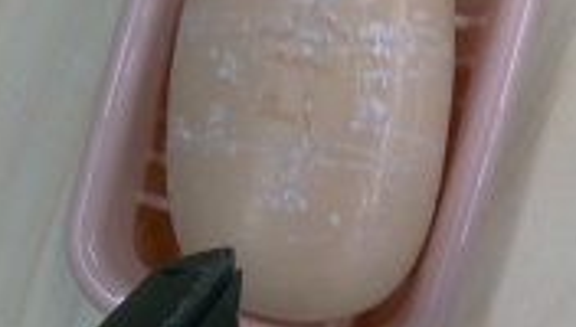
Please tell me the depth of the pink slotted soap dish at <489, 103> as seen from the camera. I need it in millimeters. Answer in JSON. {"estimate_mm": 146}
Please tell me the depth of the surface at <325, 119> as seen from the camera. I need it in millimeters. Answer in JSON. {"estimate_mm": 139}
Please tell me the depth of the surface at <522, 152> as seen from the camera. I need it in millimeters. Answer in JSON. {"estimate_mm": 173}
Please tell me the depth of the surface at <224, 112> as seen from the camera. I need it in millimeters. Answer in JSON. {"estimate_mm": 144}
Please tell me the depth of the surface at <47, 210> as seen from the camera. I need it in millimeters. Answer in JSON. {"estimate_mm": 196}
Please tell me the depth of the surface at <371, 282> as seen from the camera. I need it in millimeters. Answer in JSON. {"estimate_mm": 141}
